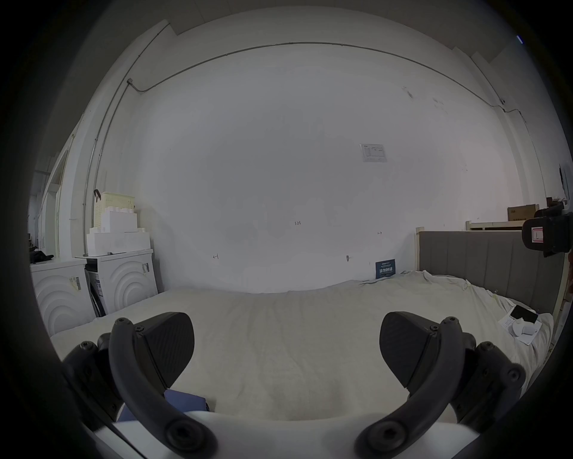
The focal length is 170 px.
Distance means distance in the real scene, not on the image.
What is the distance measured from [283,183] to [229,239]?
572mm

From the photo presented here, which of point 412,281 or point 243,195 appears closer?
point 412,281

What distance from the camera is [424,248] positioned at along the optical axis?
0.964 metres

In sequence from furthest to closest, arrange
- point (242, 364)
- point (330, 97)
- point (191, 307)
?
point (330, 97) → point (191, 307) → point (242, 364)

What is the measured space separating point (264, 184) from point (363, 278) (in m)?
1.018

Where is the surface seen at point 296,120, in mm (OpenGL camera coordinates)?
(78, 892, -1190)

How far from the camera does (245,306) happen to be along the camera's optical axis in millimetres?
877

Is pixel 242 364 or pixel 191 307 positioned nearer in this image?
pixel 242 364

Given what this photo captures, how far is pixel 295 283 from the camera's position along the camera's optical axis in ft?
3.867

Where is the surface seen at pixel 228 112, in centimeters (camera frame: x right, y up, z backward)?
(-52.5, 104.9, -122.1)

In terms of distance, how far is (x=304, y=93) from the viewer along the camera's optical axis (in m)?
1.183

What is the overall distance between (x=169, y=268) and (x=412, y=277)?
1923mm

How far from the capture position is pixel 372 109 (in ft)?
3.783

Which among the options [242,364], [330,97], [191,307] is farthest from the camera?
[330,97]

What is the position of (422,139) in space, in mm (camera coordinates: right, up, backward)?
(1303, 869, -1125)

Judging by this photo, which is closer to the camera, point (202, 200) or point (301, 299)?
point (301, 299)

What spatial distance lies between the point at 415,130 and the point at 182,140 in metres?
2.225

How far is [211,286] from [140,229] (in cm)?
80.6

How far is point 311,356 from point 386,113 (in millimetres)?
1847

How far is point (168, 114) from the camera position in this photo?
4.146ft

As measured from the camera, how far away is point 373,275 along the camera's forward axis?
45.22 inches

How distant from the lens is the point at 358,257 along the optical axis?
1159 mm

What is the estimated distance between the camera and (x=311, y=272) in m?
1.174
